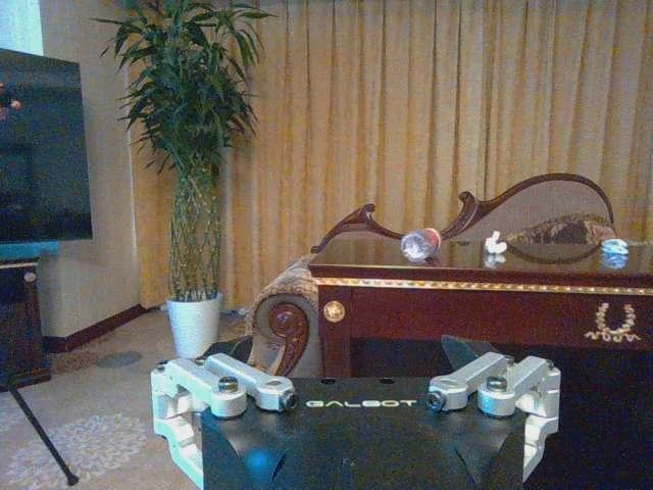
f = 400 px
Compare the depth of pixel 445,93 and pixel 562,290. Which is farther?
pixel 445,93

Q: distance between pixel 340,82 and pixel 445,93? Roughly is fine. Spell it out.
seventy-three centimetres

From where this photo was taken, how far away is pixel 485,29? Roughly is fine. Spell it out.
two hundred sixty-six centimetres

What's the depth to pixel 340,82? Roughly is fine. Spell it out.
two hundred eighty-two centimetres

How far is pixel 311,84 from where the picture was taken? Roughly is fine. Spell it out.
two hundred eighty-four centimetres

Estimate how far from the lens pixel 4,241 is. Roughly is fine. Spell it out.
one hundred ninety-three centimetres

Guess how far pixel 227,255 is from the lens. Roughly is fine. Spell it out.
three hundred one centimetres

